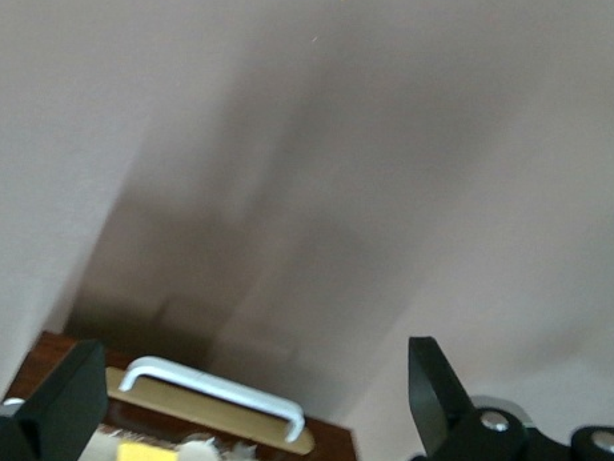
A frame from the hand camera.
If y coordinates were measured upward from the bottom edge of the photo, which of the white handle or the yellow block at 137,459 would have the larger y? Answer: The white handle
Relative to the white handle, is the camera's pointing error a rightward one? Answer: Yes
